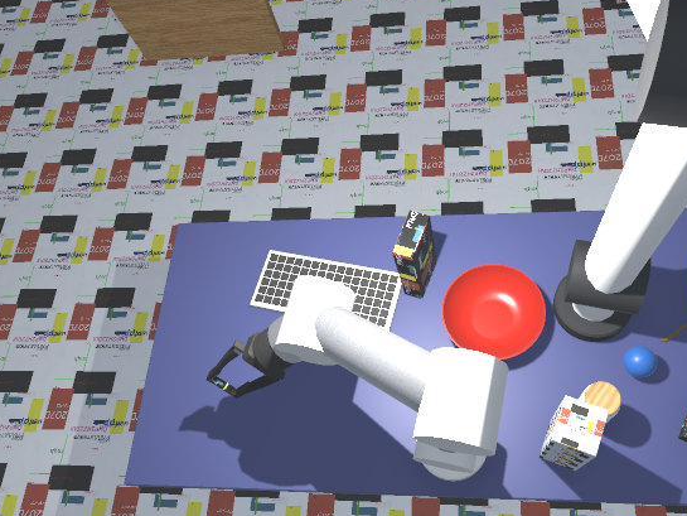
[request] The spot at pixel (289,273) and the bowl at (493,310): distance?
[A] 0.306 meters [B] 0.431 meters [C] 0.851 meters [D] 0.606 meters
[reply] [B]
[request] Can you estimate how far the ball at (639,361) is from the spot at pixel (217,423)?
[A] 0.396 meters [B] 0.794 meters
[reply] [B]
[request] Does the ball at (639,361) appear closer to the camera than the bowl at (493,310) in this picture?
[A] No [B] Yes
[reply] [B]
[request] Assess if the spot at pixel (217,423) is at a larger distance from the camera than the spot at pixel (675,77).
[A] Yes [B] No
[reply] [A]
